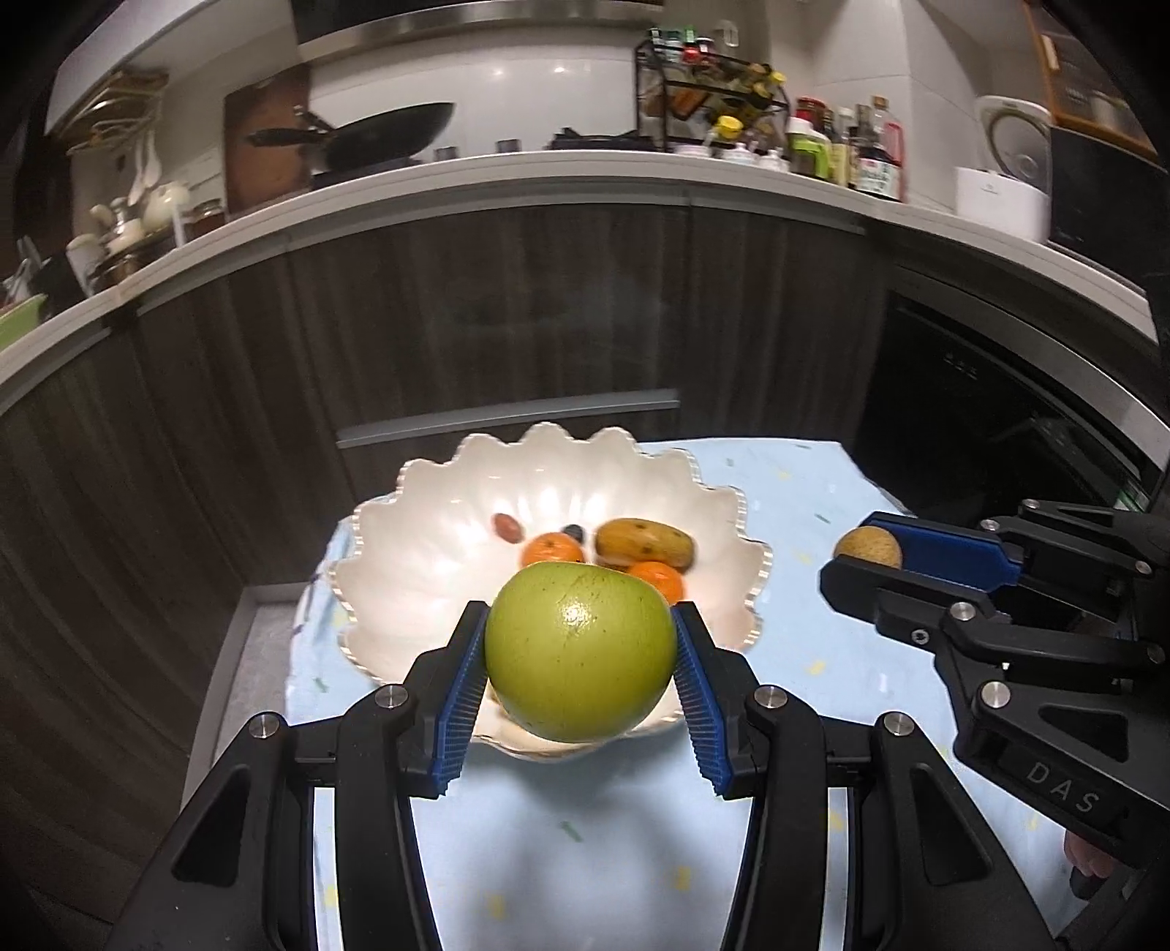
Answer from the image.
To be at the green apple, must the white scalloped bowl at pixel (x=428, y=553) go farther from the camera or closer to it?
A) farther
B) closer

B

Which direction in the image, down or up, should the green apple be moved toward the wok?
A) down
B) up

B

Quick check: is the green apple too wide for fingers that open to 9 cm?
A) No
B) Yes

A

Which 3D move takes the wok at pixel (x=400, y=133) to the white scalloped bowl at pixel (x=428, y=553), stated as camera left/right, up/down and forward/back distances?
A) 20 cm to the right / 70 cm up / 22 cm back
B) 20 cm to the left / 70 cm down / 22 cm back
C) 20 cm to the right / 70 cm down / 22 cm back
D) 20 cm to the left / 70 cm up / 22 cm back

C

In the picture, would the green apple be moved right or left to get to the wok?
A) right
B) left

B

